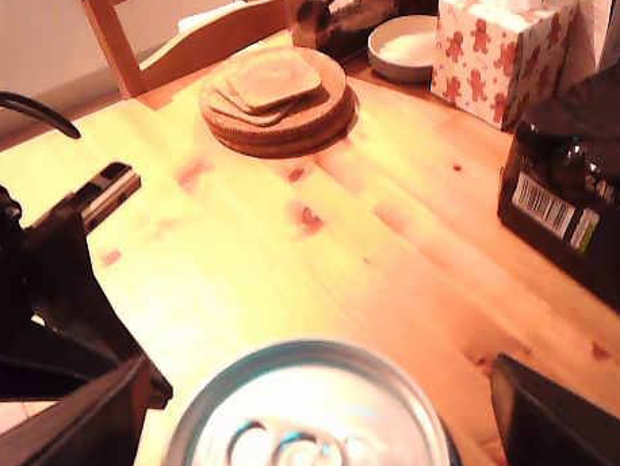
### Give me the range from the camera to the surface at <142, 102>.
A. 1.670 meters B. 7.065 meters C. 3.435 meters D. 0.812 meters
D. 0.812 meters

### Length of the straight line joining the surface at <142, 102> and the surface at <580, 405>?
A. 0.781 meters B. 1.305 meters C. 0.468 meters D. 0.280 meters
A. 0.781 meters

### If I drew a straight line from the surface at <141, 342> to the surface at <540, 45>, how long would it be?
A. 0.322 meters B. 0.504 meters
B. 0.504 meters

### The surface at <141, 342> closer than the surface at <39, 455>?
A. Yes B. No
B. No

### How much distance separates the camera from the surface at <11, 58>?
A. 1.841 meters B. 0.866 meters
A. 1.841 meters

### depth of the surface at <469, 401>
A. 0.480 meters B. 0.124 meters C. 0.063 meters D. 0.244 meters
A. 0.480 meters

